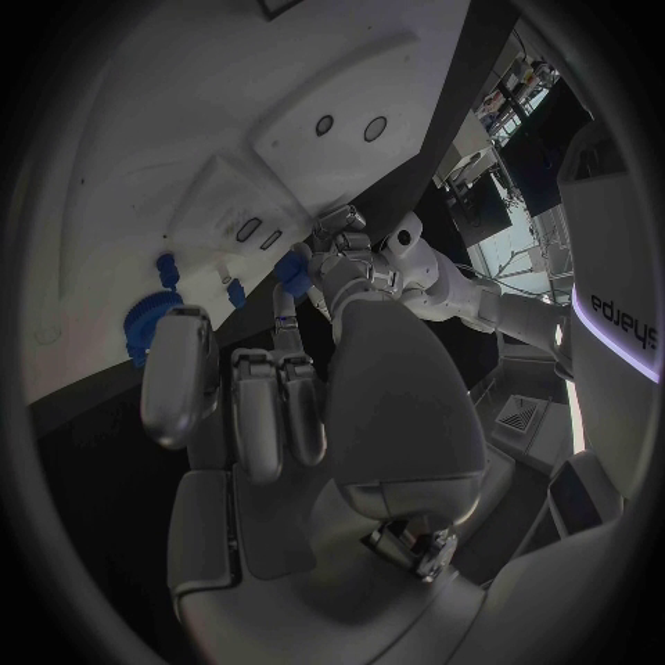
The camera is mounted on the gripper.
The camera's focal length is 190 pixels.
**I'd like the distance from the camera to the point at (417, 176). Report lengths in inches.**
10.3 inches

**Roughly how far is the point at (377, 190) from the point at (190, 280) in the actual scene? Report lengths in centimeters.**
25.4 centimeters

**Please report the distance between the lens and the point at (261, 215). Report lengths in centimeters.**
12.8 centimeters

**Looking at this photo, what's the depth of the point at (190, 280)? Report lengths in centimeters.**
13.8 centimeters

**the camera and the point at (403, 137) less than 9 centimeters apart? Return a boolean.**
false

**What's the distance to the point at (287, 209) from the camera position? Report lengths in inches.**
5.8 inches

